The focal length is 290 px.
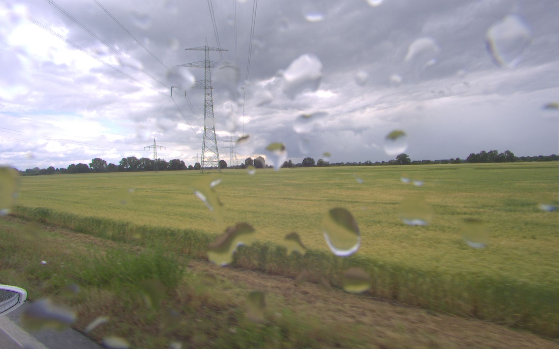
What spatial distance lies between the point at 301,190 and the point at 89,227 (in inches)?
813

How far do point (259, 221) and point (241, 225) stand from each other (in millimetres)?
944

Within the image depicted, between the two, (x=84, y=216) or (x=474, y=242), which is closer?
(x=474, y=242)

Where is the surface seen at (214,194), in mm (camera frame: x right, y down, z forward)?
(-5737, 1246, 24914)

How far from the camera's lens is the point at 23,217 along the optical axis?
603 inches

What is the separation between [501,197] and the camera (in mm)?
18748

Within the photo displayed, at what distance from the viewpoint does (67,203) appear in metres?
18.6

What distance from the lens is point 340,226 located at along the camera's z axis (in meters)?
10.1

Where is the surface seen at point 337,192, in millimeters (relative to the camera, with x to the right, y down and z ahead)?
(5159, 1132, 25742)

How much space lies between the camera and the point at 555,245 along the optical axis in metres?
7.32

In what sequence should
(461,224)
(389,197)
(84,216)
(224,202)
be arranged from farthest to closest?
(389,197) → (224,202) → (84,216) → (461,224)

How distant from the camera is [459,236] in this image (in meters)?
8.67

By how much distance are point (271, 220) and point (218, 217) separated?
257cm

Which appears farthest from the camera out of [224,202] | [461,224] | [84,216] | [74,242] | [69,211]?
[224,202]

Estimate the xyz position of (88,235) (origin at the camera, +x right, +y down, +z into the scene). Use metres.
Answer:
(-7.30, 2.04, 10.92)

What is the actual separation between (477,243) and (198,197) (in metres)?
19.7

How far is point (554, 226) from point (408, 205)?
6746mm

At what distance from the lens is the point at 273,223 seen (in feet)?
35.7

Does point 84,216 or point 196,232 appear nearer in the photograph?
point 196,232

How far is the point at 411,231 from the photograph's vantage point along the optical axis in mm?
9153

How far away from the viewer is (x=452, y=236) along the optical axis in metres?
8.53

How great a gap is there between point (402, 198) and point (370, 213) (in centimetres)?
827

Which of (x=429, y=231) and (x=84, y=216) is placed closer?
(x=429, y=231)
